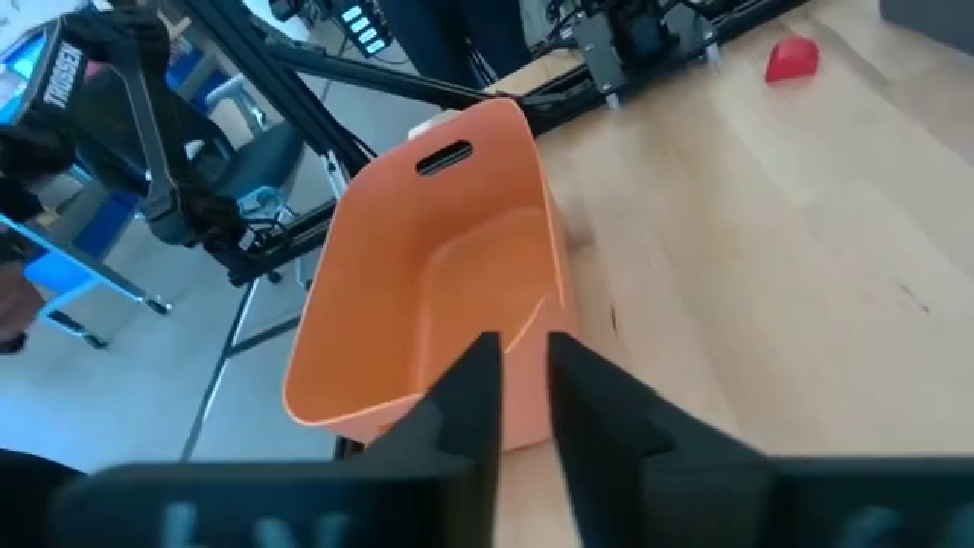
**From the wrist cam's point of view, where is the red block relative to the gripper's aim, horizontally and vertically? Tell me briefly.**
Jog 25.2 cm to the right and 7.7 cm up.

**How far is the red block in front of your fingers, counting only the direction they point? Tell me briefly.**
I'd say 35.4 cm.

